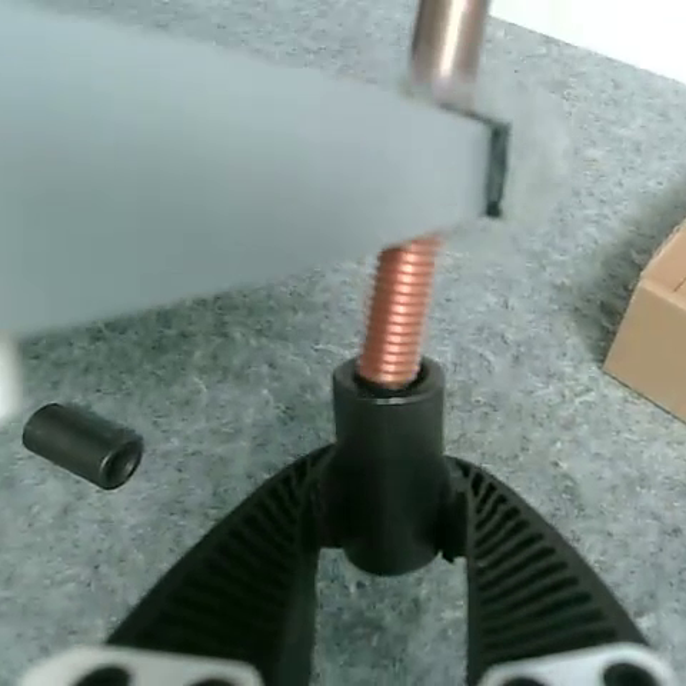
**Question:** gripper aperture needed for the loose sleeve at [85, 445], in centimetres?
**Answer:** I'd estimate 2.0 cm.

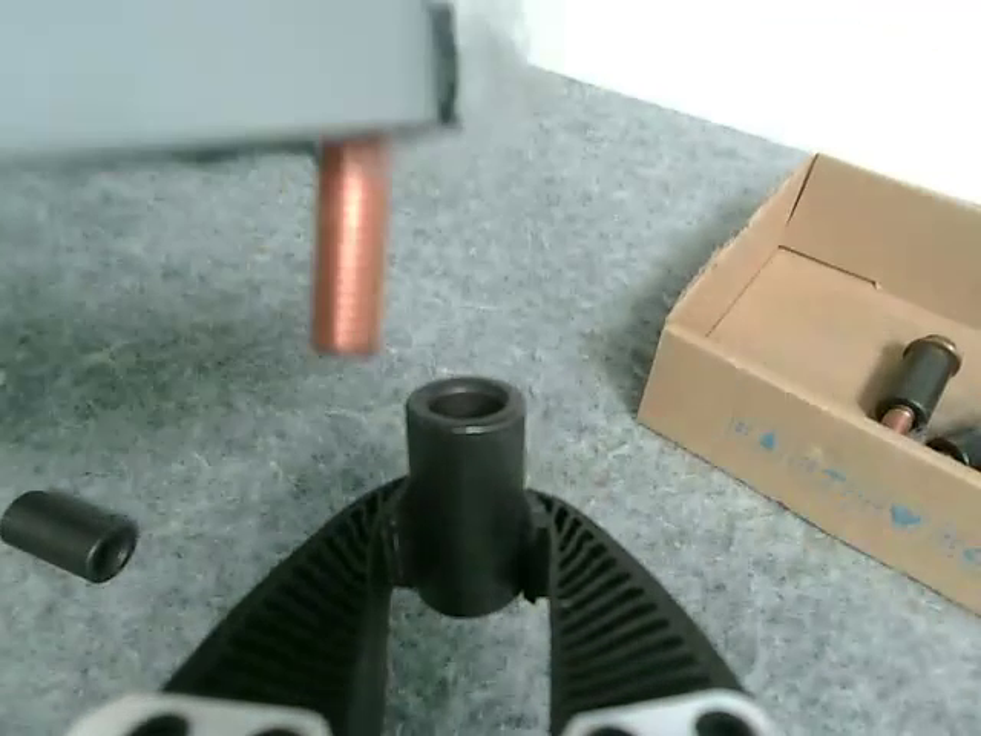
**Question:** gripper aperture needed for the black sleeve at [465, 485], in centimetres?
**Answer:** I'd estimate 2.0 cm.

